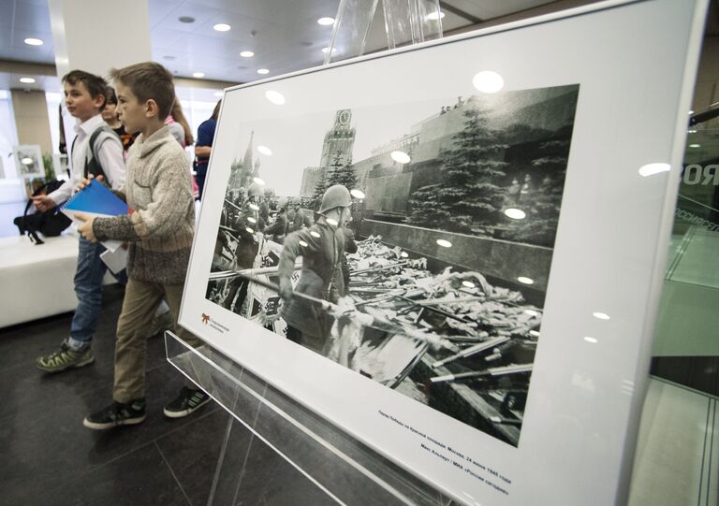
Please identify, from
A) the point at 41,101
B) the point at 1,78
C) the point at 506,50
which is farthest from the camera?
the point at 41,101

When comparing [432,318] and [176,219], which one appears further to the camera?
[176,219]

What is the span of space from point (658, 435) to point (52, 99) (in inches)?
563

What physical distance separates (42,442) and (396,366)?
1.91 meters

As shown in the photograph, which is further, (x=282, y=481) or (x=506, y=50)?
(x=282, y=481)

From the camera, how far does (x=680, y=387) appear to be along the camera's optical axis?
0.77 m

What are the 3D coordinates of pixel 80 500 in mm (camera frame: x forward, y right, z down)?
(1347, -1029, 917)

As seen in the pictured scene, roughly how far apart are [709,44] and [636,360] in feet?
12.5

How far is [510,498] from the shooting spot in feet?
1.46

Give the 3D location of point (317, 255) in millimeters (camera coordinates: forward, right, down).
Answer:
(691, -79, 5)

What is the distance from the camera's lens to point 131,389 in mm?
1646

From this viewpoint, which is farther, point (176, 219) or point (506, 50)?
point (176, 219)

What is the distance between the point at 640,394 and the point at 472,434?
0.20 meters

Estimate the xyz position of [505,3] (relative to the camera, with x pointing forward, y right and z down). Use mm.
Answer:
(4711, 1882, -3231)

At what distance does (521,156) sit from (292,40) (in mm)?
7147

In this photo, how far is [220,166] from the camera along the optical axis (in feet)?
3.11

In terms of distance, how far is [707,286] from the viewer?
0.77 meters

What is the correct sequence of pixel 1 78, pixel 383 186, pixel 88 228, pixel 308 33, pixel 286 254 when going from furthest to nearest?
pixel 1 78 > pixel 308 33 > pixel 88 228 > pixel 286 254 > pixel 383 186

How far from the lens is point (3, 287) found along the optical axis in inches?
95.4

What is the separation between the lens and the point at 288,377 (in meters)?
0.70

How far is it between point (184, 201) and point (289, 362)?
820mm

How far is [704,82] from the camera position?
332 cm

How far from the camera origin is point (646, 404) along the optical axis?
0.77 metres
